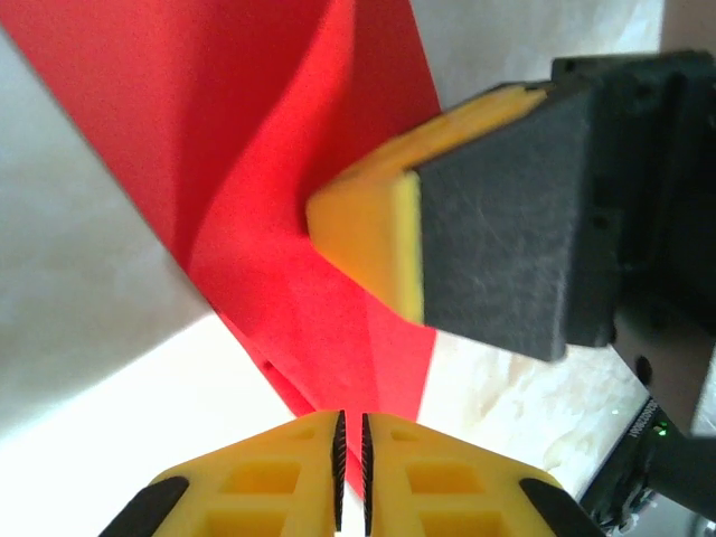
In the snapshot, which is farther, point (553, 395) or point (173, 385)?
point (553, 395)

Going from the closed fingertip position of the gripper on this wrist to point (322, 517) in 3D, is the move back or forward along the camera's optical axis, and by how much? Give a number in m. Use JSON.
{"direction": "back", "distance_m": 0.037}

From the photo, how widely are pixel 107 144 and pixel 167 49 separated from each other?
0.080 feet

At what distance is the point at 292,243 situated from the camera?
12.5cm

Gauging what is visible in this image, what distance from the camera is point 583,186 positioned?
0.085m

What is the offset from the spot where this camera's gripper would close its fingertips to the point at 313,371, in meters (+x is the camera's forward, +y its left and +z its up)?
(0.045, 0.012, 0.003)

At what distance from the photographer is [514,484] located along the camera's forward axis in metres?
0.062

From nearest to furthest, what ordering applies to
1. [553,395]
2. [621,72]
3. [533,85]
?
[621,72] < [533,85] < [553,395]

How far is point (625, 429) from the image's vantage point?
0.355 meters

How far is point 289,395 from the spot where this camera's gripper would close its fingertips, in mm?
45

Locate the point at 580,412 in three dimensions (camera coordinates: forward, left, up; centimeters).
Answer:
(28.4, -15.0, -9.1)

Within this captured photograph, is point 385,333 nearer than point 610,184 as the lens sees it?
No

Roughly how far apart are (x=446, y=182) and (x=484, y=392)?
0.481ft

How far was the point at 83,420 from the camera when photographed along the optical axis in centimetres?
10.1

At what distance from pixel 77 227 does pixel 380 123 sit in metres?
0.087

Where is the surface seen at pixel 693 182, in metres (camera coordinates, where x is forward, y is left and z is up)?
(0.087, -0.068, 0.018)

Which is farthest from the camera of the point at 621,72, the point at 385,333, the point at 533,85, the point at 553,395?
the point at 553,395

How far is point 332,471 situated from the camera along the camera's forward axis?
73 mm

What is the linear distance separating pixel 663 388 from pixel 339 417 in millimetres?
69

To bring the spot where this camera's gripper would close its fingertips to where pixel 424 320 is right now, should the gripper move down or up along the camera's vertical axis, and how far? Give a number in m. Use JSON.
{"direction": "up", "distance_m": 0.023}

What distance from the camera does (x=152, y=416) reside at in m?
0.111

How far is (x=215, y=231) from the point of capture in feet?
0.361

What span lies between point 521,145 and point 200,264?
78 mm

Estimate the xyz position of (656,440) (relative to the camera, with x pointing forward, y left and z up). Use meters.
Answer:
(0.355, -0.249, -0.137)

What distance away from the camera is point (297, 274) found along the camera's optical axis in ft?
0.419

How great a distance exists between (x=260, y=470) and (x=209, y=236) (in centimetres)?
6.0

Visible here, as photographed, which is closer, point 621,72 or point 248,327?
point 621,72
